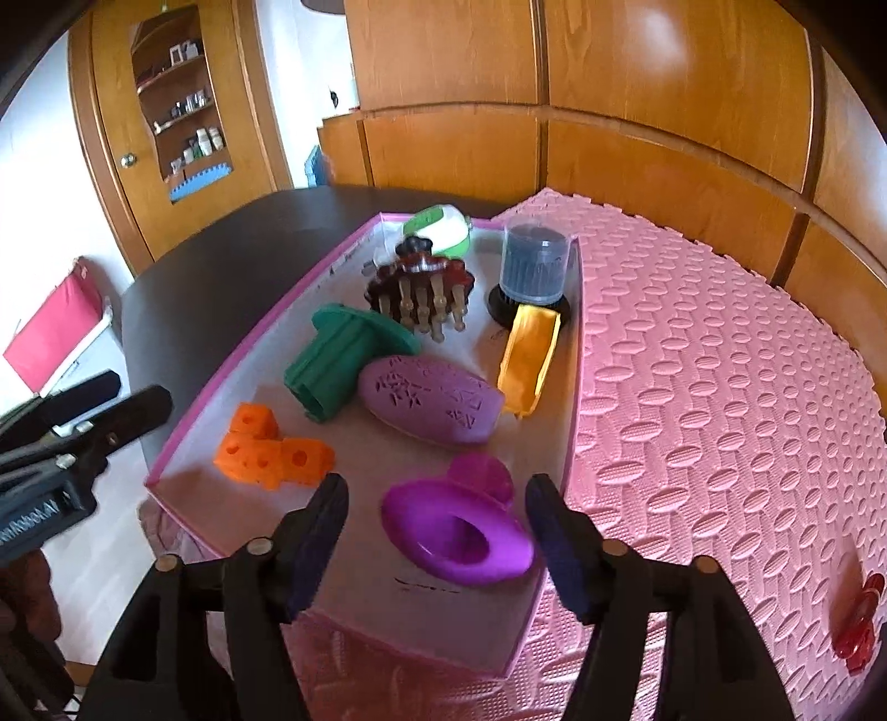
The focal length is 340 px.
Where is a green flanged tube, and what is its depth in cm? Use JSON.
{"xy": [321, 379], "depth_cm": 16.3}
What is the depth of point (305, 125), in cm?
121.8
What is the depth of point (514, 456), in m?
0.160
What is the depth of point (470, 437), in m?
0.146
